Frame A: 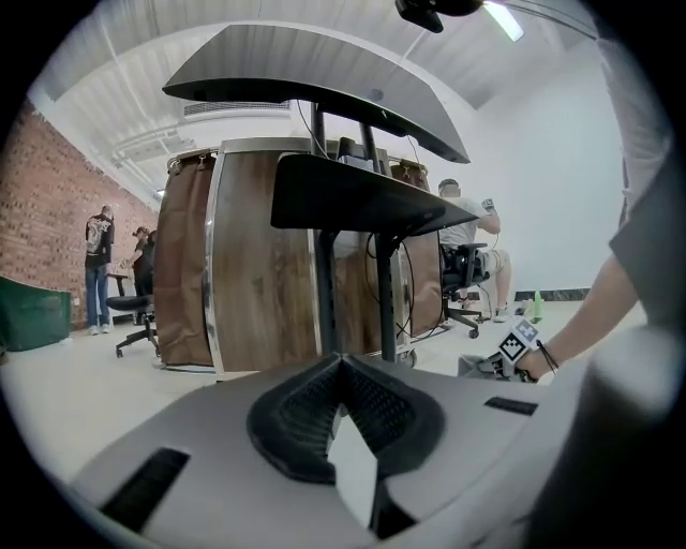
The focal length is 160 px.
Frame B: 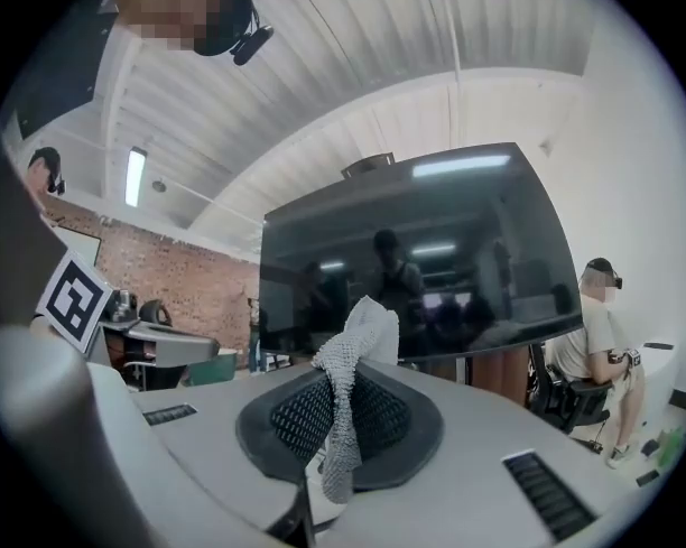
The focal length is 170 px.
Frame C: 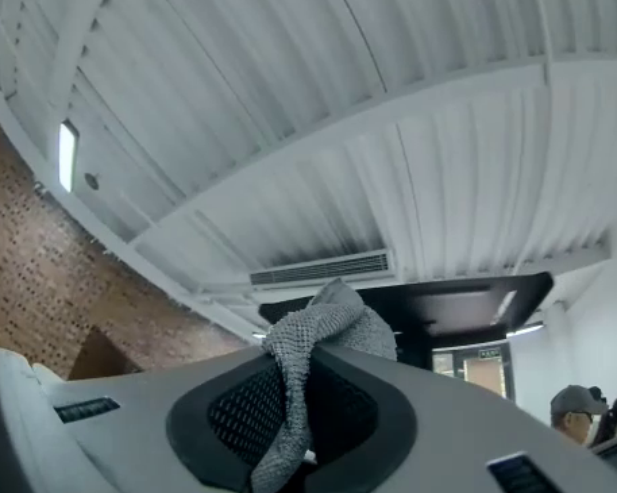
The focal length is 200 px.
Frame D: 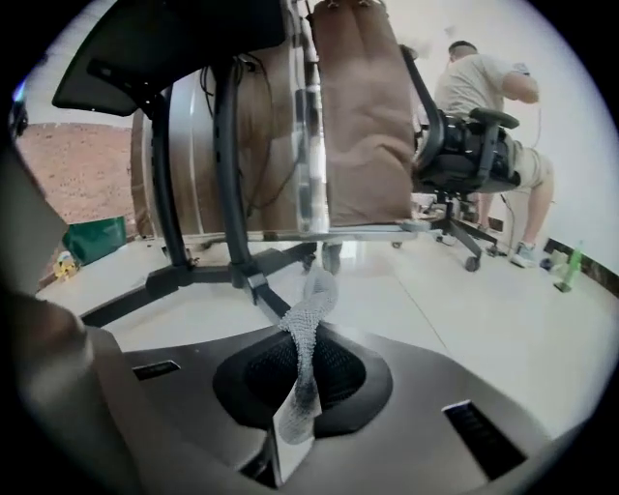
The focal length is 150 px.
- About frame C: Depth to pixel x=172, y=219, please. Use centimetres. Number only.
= 200.4
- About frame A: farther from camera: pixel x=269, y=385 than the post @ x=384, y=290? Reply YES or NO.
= NO
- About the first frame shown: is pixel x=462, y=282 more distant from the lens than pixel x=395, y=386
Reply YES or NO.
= YES
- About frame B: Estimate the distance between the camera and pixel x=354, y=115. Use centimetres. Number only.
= 132.9
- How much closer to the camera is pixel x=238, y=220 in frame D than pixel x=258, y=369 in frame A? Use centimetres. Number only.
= 17.7
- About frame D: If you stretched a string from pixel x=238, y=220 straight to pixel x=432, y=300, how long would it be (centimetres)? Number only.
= 54.1
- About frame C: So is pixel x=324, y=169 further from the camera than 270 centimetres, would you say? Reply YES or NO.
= NO
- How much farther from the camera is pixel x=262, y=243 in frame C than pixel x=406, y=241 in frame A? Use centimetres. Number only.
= 146.6
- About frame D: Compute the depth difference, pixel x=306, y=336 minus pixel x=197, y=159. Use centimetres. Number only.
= -27.6
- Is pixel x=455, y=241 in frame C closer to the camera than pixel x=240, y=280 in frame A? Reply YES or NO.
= NO
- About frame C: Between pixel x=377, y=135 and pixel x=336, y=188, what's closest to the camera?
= pixel x=377, y=135
